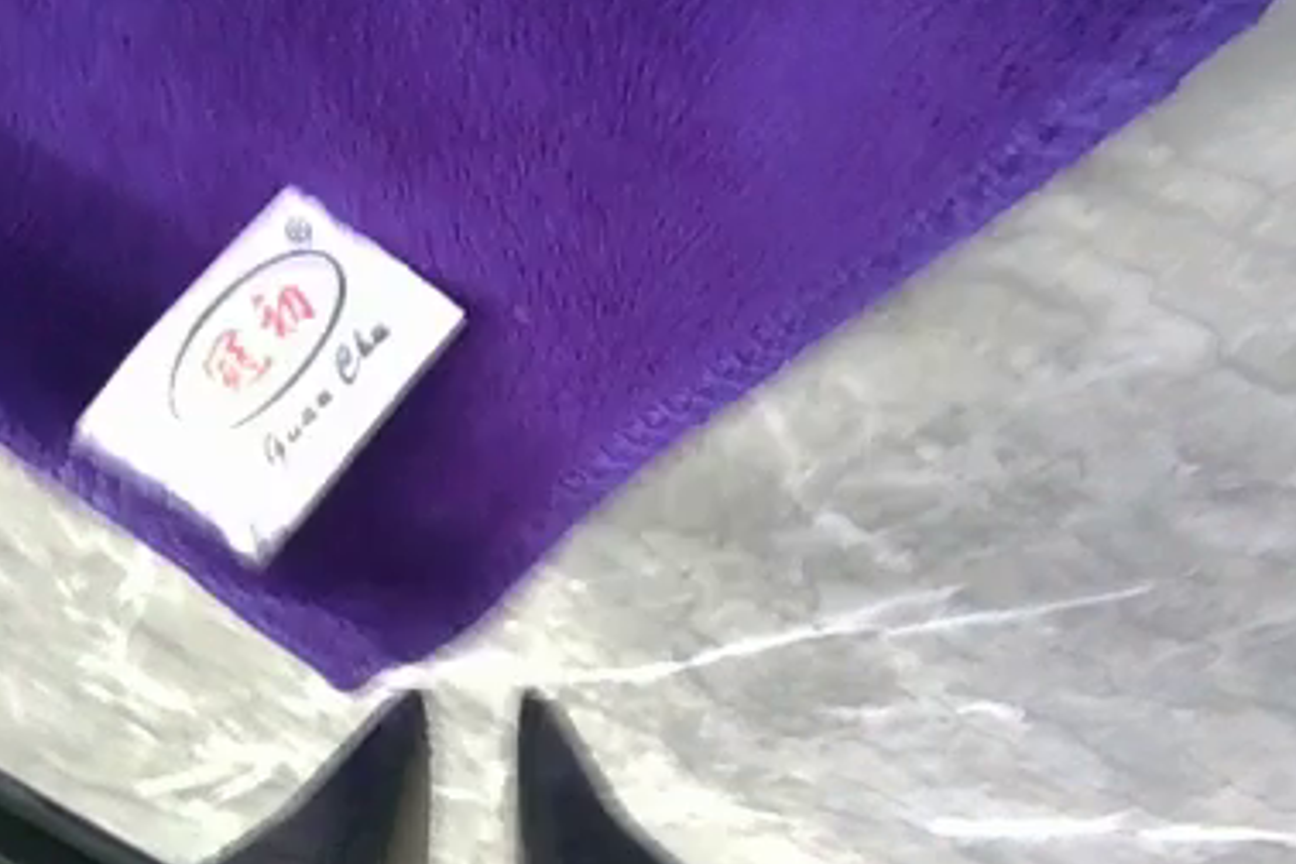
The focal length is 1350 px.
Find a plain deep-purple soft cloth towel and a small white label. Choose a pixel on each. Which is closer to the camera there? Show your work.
Plain deep-purple soft cloth towel: at (663, 36), depth ≈ 12.6 cm
Small white label: at (303, 334), depth ≈ 15.3 cm
Comparison: 12.6 < 15.3
Closer: plain deep-purple soft cloth towel
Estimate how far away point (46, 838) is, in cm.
29.3
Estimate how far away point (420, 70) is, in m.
0.136
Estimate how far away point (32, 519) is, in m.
0.213
